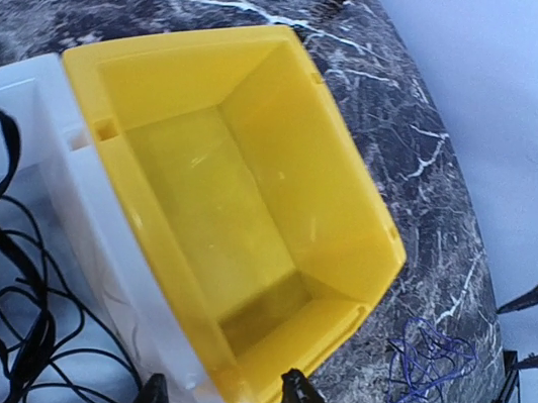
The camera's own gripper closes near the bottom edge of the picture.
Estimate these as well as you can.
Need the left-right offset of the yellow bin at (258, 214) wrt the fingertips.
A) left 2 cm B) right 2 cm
B) right 2 cm
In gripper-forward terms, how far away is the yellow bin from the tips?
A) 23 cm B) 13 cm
B) 13 cm
